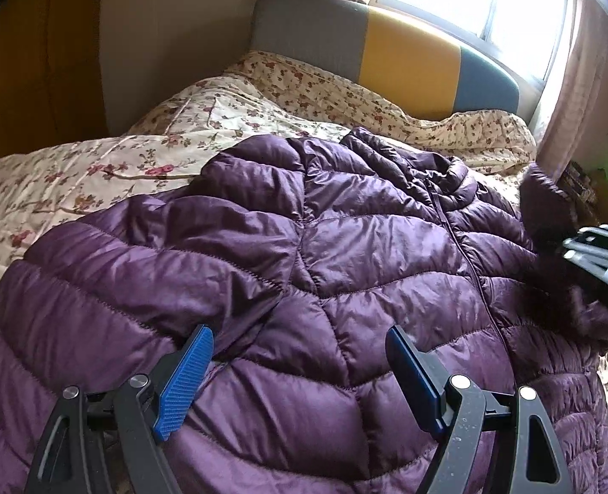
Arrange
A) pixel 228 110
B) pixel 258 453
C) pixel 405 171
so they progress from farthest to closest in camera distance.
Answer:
pixel 228 110 > pixel 405 171 > pixel 258 453

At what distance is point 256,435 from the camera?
85 mm

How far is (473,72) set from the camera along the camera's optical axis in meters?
0.689

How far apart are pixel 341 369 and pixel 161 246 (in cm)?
11.6

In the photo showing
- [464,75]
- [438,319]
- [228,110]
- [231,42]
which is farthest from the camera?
[231,42]

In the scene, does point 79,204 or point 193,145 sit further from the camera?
point 193,145

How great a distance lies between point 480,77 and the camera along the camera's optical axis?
697mm

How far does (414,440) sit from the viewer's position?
8.9cm

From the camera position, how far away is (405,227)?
7.93 inches

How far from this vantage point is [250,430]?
8.6 centimetres

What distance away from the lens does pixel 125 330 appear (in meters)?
0.087

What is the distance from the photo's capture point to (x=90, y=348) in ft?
0.251

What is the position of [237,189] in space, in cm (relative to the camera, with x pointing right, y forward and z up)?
(-4.4, 16.6, 3.8)

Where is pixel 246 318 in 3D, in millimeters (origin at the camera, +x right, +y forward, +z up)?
(-27, 118, -33)

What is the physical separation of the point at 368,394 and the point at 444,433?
61 millimetres

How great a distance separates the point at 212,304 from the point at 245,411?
49 millimetres

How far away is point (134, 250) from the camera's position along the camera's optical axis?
0.403ft

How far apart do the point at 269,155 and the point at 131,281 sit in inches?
5.51

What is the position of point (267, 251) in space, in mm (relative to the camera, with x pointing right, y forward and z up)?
(-20, 141, -2)

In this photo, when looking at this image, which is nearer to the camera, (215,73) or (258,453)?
(258,453)

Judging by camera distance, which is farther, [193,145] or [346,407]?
[193,145]

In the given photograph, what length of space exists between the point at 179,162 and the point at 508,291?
36.1 centimetres

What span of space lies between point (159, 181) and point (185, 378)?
8.61 inches
